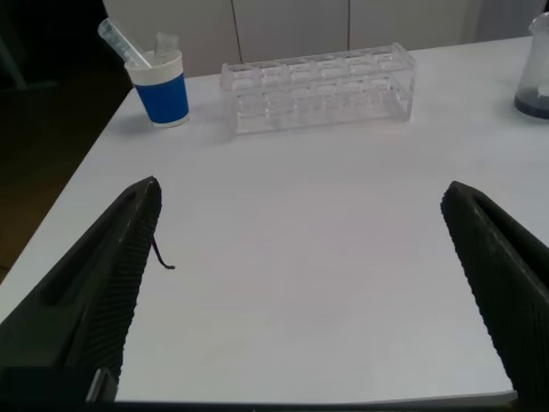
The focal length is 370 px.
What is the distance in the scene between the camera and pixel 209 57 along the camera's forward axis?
132.5 centimetres

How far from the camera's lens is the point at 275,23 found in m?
1.294

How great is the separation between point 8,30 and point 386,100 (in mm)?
3536

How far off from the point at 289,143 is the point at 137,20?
986 millimetres

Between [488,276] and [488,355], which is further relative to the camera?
[488,355]

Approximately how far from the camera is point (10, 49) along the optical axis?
2.934 m

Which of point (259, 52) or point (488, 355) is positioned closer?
point (488, 355)

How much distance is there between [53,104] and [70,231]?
282.3cm

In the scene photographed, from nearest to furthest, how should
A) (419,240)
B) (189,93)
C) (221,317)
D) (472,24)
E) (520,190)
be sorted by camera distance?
(221,317)
(419,240)
(520,190)
(189,93)
(472,24)

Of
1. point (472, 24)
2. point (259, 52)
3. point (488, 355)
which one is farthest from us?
point (259, 52)

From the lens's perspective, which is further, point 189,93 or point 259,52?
point 259,52

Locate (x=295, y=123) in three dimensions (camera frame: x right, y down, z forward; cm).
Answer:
(2.8, -11.0, 48.9)

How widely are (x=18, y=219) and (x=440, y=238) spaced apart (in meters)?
1.941

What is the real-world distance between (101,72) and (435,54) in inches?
122.86

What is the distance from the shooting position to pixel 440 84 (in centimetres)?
54.5

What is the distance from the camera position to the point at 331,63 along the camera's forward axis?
19.36 inches

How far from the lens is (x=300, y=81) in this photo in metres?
0.460

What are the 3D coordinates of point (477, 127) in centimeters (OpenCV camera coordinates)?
(24.4, -9.4, 44.6)

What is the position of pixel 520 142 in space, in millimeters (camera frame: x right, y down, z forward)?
(275, -71, 415)

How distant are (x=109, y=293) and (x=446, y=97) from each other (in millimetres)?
537

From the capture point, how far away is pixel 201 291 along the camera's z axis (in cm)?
30.7

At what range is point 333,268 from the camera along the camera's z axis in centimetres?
31.1

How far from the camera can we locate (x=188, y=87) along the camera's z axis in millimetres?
641
